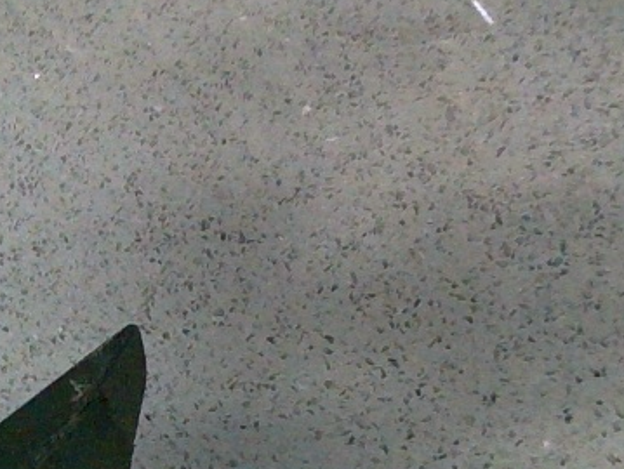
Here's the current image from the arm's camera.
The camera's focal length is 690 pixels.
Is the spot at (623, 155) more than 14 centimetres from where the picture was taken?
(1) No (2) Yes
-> (2) Yes
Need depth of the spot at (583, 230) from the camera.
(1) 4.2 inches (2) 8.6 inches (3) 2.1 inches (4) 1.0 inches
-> (2) 8.6 inches
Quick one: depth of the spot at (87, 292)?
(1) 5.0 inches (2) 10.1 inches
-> (2) 10.1 inches
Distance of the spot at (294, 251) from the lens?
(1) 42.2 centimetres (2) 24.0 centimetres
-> (2) 24.0 centimetres
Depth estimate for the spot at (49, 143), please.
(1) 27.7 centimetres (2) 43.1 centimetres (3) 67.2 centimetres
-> (1) 27.7 centimetres
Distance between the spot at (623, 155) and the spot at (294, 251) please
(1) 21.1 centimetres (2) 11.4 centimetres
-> (2) 11.4 centimetres
